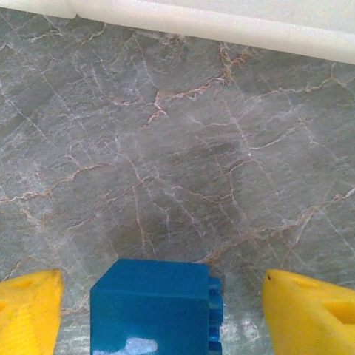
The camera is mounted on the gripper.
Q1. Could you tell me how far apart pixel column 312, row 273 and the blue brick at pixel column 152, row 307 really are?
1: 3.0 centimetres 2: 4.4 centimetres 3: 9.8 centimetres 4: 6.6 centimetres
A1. 4

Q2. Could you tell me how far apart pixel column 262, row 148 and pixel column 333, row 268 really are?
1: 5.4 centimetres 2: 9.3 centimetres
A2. 1

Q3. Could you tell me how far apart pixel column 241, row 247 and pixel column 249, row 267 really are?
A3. 0.9 centimetres

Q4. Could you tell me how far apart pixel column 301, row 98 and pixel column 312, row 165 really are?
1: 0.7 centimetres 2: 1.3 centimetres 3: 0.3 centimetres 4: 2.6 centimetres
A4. 4

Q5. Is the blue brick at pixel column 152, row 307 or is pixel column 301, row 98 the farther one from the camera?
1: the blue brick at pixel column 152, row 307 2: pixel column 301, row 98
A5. 2

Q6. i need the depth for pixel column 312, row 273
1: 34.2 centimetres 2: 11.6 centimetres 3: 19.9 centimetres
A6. 2

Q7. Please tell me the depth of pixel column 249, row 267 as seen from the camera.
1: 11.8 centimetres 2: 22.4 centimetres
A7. 1

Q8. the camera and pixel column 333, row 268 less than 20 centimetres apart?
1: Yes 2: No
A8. 1

